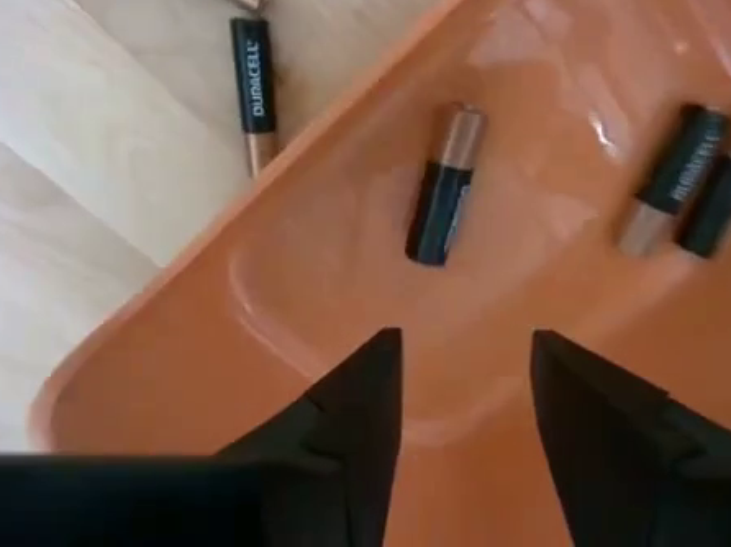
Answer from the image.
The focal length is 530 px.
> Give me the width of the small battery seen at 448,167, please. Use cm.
roughly 1.3 centimetres
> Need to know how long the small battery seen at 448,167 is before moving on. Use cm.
4.9 centimetres, roughly.
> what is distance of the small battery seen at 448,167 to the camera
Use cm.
It's about 15.2 centimetres away.
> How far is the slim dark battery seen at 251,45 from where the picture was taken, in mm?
The camera is 139 millimetres from the slim dark battery seen at 251,45.
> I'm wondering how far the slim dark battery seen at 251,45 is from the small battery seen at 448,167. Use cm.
It comes to 6.2 centimetres.
